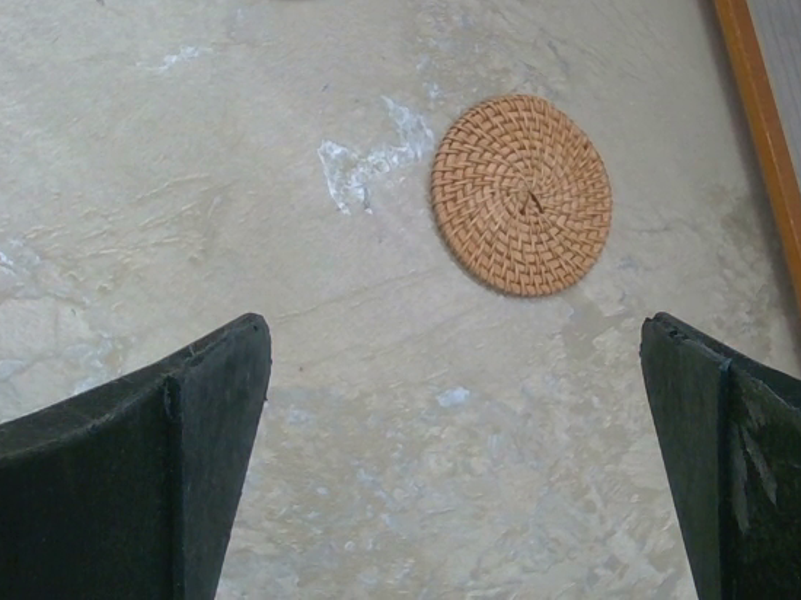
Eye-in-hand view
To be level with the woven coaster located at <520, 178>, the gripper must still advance 143 mm.
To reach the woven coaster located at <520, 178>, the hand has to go right.
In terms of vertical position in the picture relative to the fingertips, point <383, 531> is further down.
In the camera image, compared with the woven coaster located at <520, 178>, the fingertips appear lower.
